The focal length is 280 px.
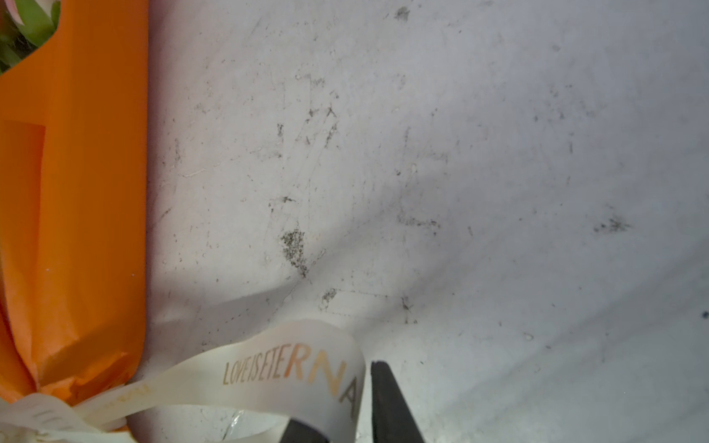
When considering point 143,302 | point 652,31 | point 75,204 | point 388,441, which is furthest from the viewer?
point 143,302

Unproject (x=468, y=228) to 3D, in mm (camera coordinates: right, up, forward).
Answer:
(57, -3, 143)

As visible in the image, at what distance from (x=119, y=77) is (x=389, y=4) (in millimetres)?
177

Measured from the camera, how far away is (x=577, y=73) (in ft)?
0.443

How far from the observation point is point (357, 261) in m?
0.158

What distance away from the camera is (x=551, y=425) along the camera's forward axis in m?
0.128

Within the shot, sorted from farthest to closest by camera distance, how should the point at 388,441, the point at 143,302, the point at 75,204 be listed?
the point at 143,302, the point at 75,204, the point at 388,441

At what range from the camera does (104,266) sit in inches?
6.75

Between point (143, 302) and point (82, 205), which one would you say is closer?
point (82, 205)

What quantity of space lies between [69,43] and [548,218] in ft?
0.905

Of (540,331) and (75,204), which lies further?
(75,204)

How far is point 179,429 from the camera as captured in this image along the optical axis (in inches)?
7.17

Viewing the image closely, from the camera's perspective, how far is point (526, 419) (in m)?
0.131

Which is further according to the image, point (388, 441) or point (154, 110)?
point (154, 110)

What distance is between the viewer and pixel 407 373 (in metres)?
0.146

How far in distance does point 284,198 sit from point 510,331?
137 mm

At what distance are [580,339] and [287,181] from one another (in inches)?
6.49

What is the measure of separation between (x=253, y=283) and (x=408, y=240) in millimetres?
98

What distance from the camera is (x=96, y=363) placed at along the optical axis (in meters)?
0.171

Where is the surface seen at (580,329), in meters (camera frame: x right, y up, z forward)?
(0.099, -0.044, 0.128)

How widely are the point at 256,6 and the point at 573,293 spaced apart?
0.799 feet

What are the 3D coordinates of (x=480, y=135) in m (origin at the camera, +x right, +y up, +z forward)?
(0.064, 0.041, 0.145)

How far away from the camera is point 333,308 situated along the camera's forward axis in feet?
0.524
